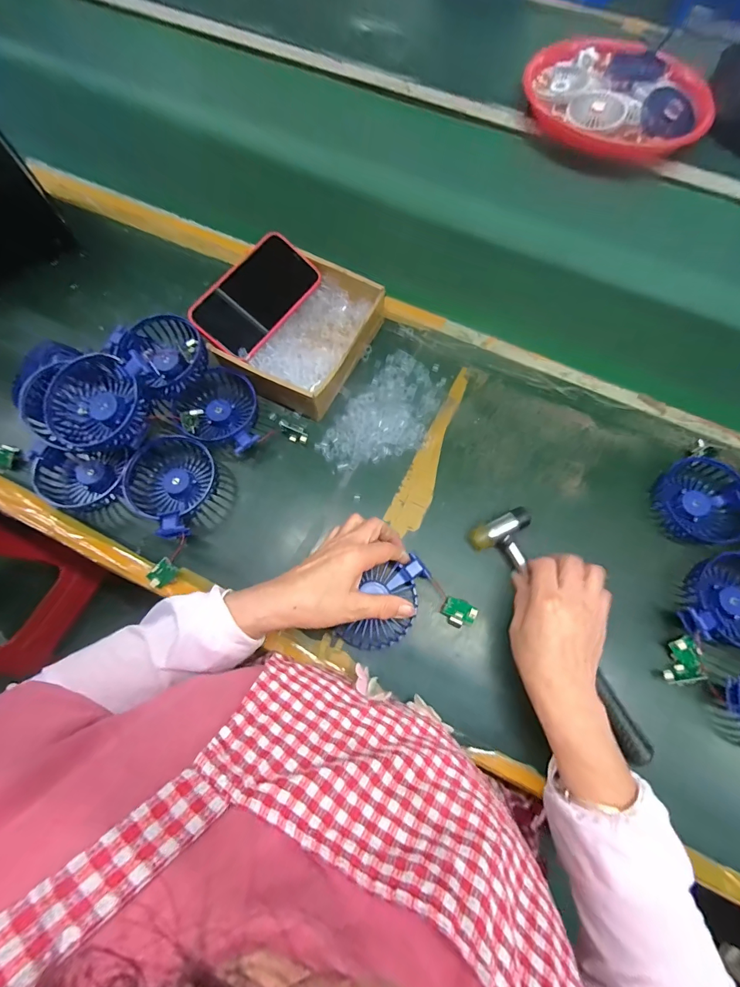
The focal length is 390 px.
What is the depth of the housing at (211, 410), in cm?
45.4
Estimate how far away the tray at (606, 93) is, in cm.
61.6
